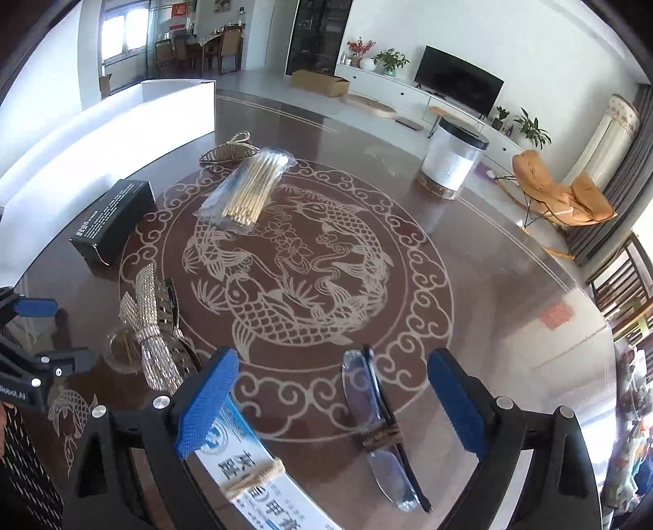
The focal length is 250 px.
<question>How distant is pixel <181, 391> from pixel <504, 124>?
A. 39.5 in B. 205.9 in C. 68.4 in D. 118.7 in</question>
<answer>D</answer>
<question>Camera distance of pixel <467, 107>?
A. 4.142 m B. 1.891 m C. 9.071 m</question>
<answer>B</answer>
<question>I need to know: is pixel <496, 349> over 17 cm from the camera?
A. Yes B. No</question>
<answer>A</answer>
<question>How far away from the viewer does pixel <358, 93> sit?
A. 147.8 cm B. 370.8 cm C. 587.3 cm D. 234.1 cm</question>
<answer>D</answer>
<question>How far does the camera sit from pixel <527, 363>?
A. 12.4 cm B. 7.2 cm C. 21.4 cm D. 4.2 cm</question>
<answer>C</answer>
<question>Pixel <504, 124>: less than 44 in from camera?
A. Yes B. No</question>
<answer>B</answer>
